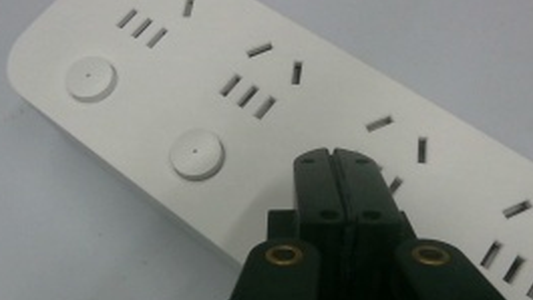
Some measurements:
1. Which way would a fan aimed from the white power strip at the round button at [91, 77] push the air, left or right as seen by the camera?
left
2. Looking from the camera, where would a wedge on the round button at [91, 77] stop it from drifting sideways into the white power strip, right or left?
right
